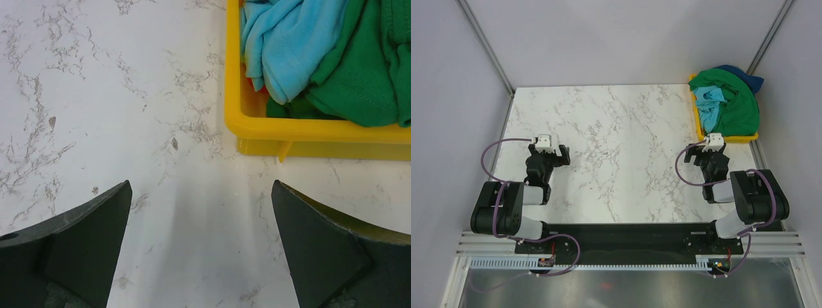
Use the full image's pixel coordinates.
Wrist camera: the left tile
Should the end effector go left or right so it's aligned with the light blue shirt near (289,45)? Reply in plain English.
Pretty sure it's right.
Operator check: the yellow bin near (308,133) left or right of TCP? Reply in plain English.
Pretty sure it's right.
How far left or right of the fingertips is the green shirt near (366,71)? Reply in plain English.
That's 99 millimeters to the right.
